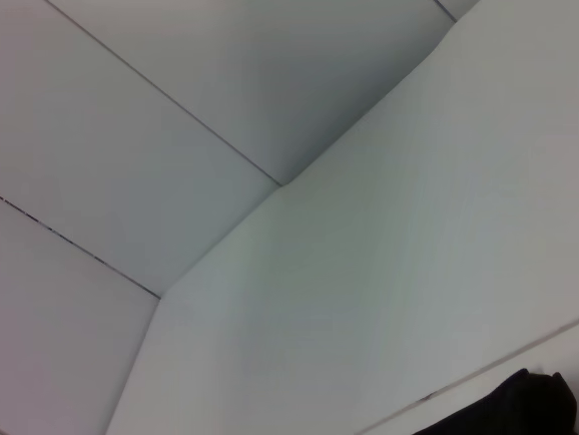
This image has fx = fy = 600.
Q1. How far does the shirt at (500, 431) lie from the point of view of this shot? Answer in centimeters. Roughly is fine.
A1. 36 centimeters, roughly.

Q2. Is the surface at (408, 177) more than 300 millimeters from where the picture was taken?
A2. yes

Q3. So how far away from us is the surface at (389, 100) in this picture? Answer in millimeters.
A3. It's roughly 899 millimeters from the lens.

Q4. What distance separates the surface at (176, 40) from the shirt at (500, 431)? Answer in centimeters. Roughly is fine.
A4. It's about 75 centimeters.

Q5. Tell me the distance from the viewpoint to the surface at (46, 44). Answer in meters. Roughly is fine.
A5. It's about 0.94 meters away.

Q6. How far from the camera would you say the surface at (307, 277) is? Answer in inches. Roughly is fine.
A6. Roughly 30 inches.

